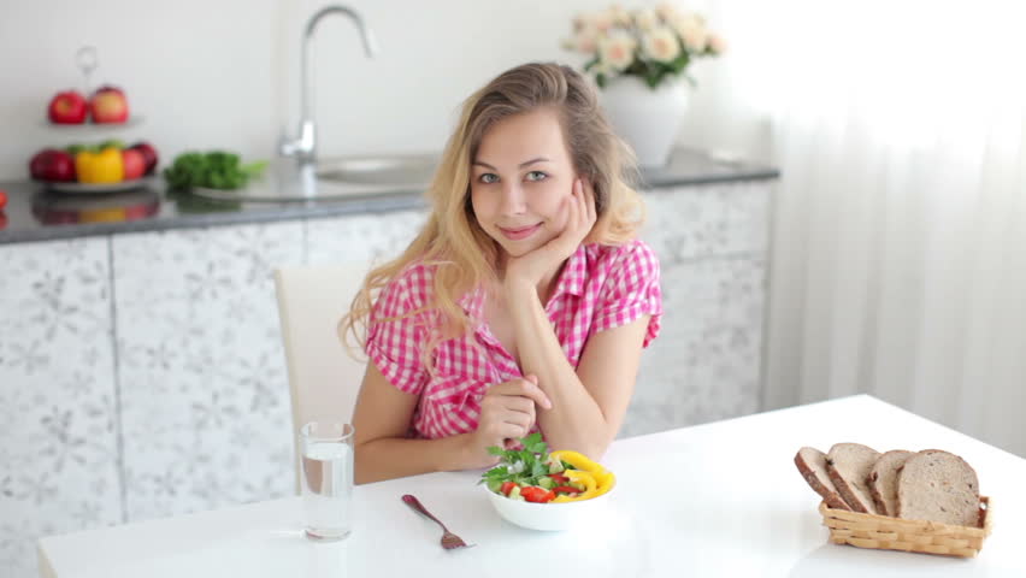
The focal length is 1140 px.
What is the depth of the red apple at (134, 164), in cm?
256.1
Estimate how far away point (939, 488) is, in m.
1.28
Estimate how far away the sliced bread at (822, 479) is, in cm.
130.2
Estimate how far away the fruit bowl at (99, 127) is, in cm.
258.6
